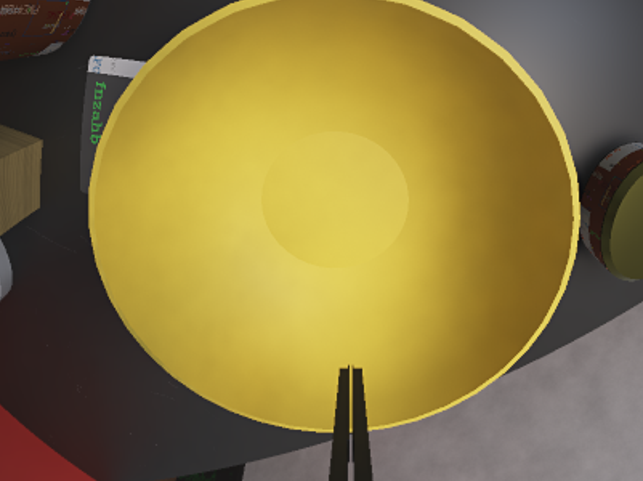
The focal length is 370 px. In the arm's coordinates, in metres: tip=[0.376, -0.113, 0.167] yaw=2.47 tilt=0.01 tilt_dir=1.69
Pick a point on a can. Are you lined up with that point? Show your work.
Can: pixel (637, 210)
Going straight down, the gripper lands at: (349, 265)
Gap right in the image ≈ 0.161 m
Gap up in the image ≈ 0.054 m
Image right, in the arm's axes = (cos(yaw), sin(yaw)) = (cos(2.47), sin(2.47)) = (-0.783, 0.622)
Image up, in the arm's axes = (-sin(yaw), cos(yaw)) = (-0.622, -0.783)
Move = gap right · image right + gap up · image up = 0.161 · (-0.783, 0.622) + 0.054 · (-0.622, -0.783) = (-0.160, 0.058) m
Goal = tip + move = (0.376, -0.113) + (-0.160, 0.058) = (0.216, -0.055) m
Length of the move = √((-0.160)² + 0.058²) = 0.170 m
Lined up (within 0.02 m)? 0.170 ≥ 0.02, so no
